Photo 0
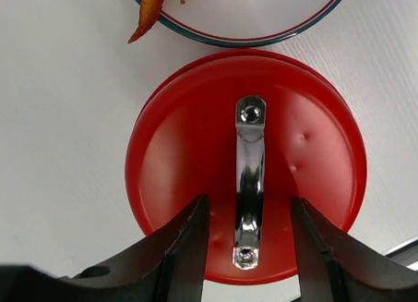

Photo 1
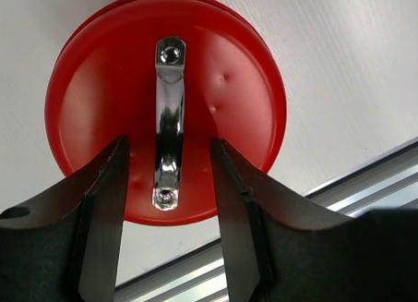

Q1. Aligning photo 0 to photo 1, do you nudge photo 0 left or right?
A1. Left.

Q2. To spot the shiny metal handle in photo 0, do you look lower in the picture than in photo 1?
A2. Yes.

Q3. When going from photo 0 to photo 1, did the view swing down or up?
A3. Down.

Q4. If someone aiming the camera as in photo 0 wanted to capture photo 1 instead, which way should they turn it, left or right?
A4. Right.

